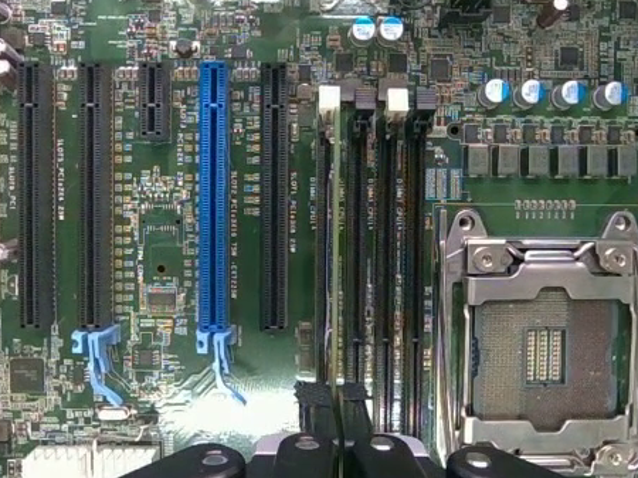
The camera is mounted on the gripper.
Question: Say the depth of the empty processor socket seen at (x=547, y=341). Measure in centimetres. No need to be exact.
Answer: Maybe 20 centimetres.

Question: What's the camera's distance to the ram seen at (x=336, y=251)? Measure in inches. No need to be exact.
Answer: I'd estimate 7 inches.

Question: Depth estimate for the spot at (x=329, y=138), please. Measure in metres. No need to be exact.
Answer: The depth is 0.19 metres.

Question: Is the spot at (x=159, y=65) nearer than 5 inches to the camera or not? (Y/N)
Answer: N

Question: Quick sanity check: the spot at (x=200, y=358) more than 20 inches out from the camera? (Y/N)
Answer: N

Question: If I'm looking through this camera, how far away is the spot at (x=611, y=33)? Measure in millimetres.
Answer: Depth: 197 millimetres.

